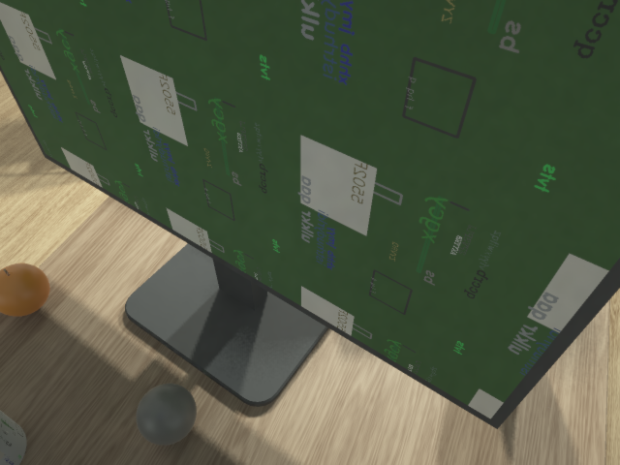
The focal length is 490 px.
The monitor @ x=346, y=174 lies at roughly thirty-two centimetres from the camera.
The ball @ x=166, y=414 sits forty-five centimetres from the camera.
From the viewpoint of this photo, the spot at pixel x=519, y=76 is twenty-one centimetres away.
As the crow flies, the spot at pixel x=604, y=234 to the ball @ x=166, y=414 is thirty-nine centimetres.
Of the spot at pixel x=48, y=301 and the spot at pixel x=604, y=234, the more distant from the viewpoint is the spot at pixel x=48, y=301.
